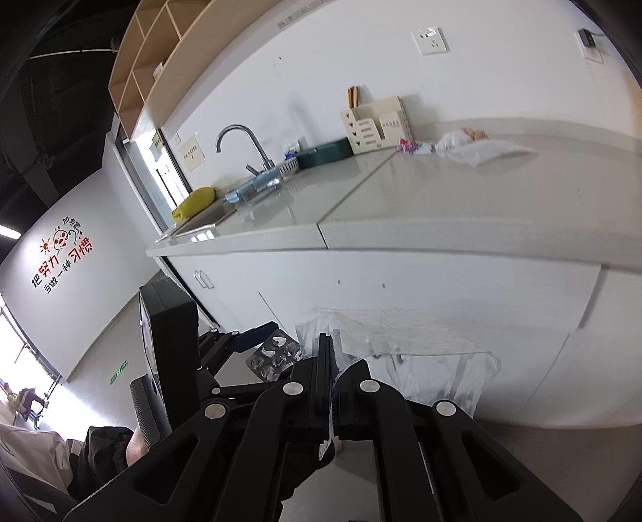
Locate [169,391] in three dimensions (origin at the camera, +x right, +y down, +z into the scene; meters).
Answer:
(-0.087, 0.066, 0.110)

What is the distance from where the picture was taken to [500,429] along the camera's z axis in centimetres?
55.6

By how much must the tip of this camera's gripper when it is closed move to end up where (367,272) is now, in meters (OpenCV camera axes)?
(0.073, -0.041, 0.284)

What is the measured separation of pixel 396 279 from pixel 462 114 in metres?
0.628

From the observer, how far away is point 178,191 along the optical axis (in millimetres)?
1933

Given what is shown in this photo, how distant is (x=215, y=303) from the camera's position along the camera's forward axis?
1.156 meters

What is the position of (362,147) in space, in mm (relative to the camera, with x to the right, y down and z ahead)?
(133, -433, 756)

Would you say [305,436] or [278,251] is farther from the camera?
[278,251]

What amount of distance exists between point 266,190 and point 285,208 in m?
0.262

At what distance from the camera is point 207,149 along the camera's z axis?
1.279 meters

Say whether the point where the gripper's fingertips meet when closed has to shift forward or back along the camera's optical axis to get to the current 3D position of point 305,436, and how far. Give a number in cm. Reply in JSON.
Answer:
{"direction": "back", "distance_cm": 6.5}

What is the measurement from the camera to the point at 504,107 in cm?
46.2

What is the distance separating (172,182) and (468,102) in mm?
2318

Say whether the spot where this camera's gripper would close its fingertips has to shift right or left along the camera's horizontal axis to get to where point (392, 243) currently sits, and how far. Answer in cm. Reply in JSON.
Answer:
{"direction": "right", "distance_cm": 9.5}

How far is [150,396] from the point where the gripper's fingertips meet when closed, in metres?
0.151

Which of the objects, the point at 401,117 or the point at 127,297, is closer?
the point at 401,117

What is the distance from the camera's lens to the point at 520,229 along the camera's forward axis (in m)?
0.212

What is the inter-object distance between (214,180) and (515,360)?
1744 mm

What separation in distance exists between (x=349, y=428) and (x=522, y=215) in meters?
0.289

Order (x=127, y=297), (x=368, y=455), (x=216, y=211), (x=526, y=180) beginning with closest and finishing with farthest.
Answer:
(x=526, y=180)
(x=368, y=455)
(x=216, y=211)
(x=127, y=297)

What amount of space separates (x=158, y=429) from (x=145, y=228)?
416.6 cm

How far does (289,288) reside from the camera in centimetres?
60.0

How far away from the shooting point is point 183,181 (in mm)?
1627

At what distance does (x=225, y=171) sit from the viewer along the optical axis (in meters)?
1.331

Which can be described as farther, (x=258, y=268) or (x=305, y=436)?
(x=258, y=268)

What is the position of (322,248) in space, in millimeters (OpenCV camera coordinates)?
(-2, -46, 428)

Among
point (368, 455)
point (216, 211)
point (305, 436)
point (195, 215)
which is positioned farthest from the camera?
point (195, 215)
